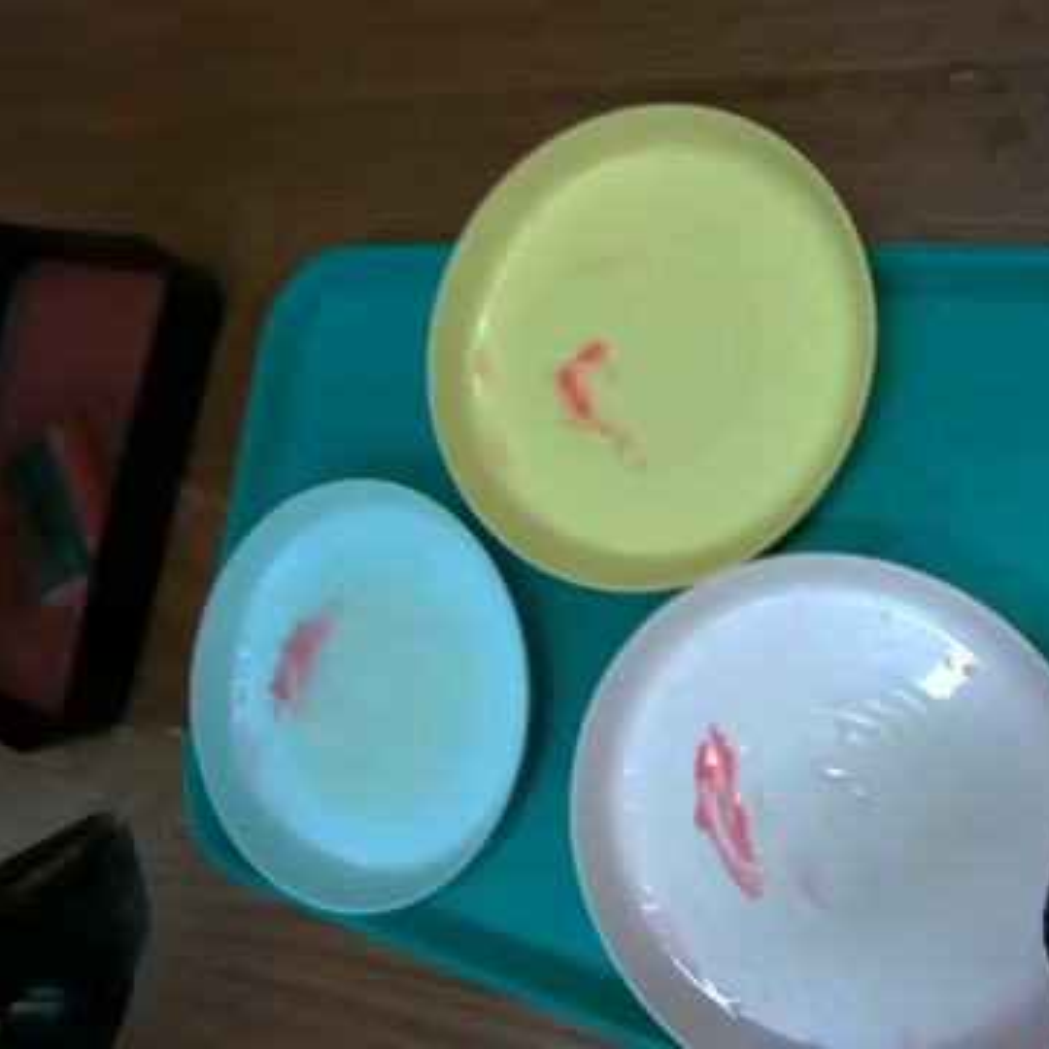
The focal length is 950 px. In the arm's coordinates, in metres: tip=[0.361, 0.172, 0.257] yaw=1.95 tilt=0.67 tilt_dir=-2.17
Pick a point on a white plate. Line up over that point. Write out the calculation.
White plate: pixel (893, 788)
Spot straight below the gripper: (893, 701)
Gap right in the image ≈ -0.001 m
Gap up in the image ≈ -0.030 m
Image right, in the arm's axes = (cos(yaw), sin(yaw)) = (cos(1.95), sin(1.95)) = (-0.370, 0.929)
Image up, in the arm's axes = (-sin(yaw), cos(yaw)) = (-0.929, -0.370)
Move = gap right · image right + gap up · image up = -0.001 · (-0.370, 0.929) + (-0.030) · (-0.929, -0.370) = (0.028, 0.010) m
New position = tip + move = (0.361, 0.172) + (0.028, 0.010) = (0.389, 0.182) m
Length of the move = √(0.028² + 0.010²) = 0.030 m
Lined up before the move (within 0.02 m)? 0.030 ≥ 0.02, so no
